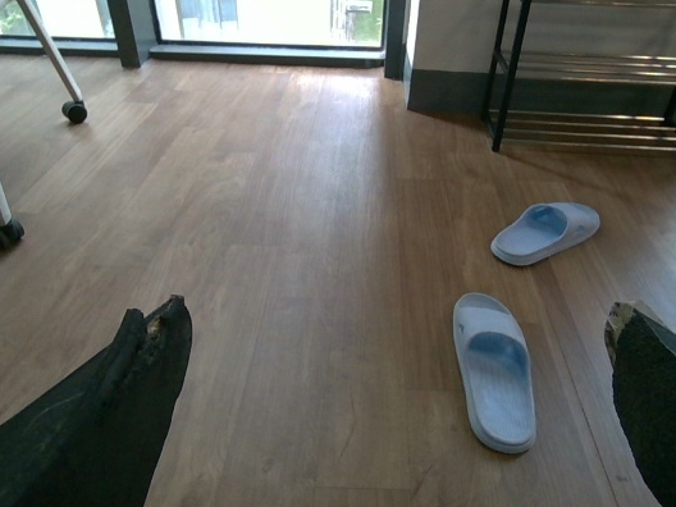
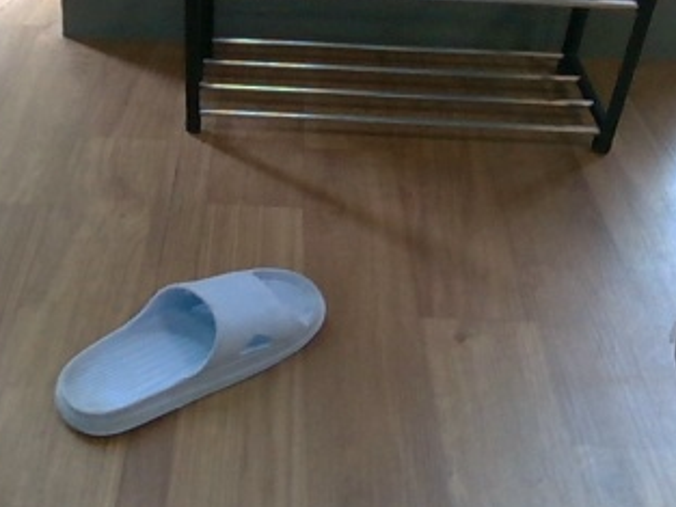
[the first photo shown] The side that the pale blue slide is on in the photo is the right.
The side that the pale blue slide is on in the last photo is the left.
